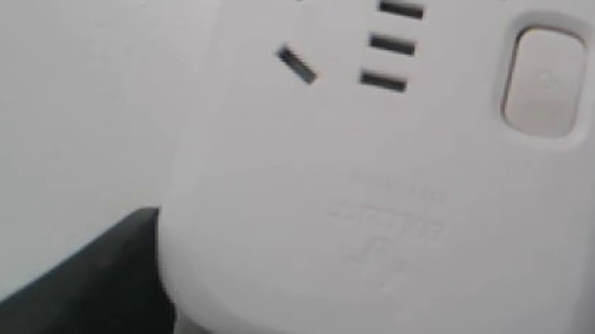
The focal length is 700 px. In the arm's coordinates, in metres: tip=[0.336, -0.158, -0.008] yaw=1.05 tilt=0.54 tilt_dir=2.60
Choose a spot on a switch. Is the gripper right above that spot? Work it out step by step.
Switch: at (545, 80)
Where the gripper would land: (391, 286)
Error right in the picture ≈ 0.025 m
Error up in the picture ≈ 0.034 m
Picture right, in the arm's axes = (cos(yaw), sin(yaw)) = (cos(1.05), sin(1.05)) = (0.498, 0.867)
Picture up, in the arm's axes = (-sin(yaw), cos(yaw)) = (-0.867, 0.498)
Move = error right × picture right + error up × picture up = 0.025 × (0.498, 0.867) + 0.034 × (-0.867, 0.498) = (-0.017, 0.039) m
New position = tip + move = (0.336, -0.158) + (-0.017, 0.039) = (0.319, -0.119) m
Length of the move = √((-0.017)² + 0.039²) = 0.043 m
Lined up (within 0.02 m)? 0.043 ≥ 0.02, so no
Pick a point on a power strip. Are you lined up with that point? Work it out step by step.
Power strip: at (399, 145)
Where the gripper would land: (391, 286)
Error right in the picture ≈ 0.001 m
Error up in the picture ≈ 0.022 m
Picture right, in the arm's axes = (cos(yaw), sin(yaw)) = (cos(1.05), sin(1.05)) = (0.498, 0.867)
Picture up, in the arm's axes = (-sin(yaw), cos(yaw)) = (-0.867, 0.498)
Move = error right × picture right + error up × picture up = 0.001 × (0.498, 0.867) + 0.022 × (-0.867, 0.498) = (-0.019, 0.012) m
New position = tip + move = (0.336, -0.158) + (-0.019, 0.012) = (0.317, -0.146) m
Length of the move = √((-0.019)² + 0.012²) = 0.022 m
Lined up (within 0.02 m)? 0.022 ≥ 0.02, so no
